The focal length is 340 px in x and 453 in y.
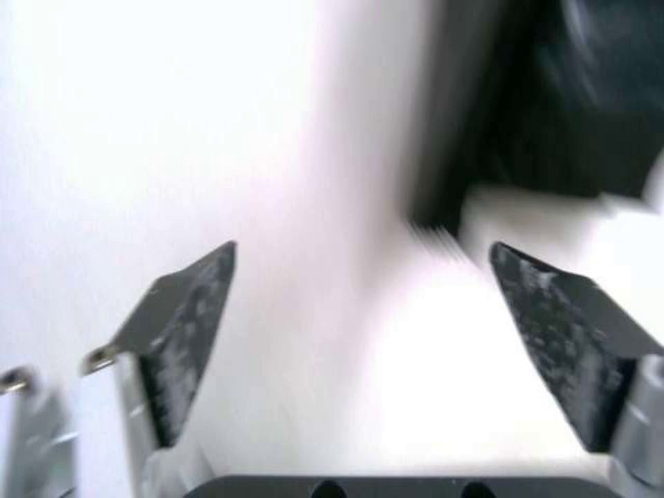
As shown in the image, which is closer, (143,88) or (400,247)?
(143,88)

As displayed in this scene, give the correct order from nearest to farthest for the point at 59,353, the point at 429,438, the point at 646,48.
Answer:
1. the point at 646,48
2. the point at 59,353
3. the point at 429,438

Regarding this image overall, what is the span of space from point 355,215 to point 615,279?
32.4cm

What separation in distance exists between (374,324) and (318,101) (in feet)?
0.642

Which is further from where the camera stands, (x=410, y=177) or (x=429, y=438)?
(x=429, y=438)

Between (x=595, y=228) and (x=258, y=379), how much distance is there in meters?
0.411

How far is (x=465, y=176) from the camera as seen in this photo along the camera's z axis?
0.243 metres

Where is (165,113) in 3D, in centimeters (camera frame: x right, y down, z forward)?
(-15.4, -9.4, 30.7)

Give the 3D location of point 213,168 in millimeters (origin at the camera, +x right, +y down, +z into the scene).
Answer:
(-116, -59, 325)

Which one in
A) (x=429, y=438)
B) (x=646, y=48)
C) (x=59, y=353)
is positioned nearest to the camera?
(x=646, y=48)

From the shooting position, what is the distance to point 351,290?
377mm

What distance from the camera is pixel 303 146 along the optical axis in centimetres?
32.7

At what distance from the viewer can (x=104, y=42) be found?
11.28 inches

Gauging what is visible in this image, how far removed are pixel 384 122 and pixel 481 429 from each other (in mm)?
335

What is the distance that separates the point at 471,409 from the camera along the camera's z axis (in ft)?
1.448

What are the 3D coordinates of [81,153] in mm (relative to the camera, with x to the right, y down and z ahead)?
(-235, -68, 310)

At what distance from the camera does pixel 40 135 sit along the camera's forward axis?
0.303m

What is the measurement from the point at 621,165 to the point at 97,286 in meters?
0.520

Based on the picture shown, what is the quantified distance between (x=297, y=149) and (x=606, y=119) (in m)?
0.278

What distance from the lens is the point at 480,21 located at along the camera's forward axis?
22.2 centimetres

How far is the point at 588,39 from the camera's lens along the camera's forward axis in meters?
0.278

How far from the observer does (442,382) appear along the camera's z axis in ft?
1.396

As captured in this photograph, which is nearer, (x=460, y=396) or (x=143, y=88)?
(x=143, y=88)
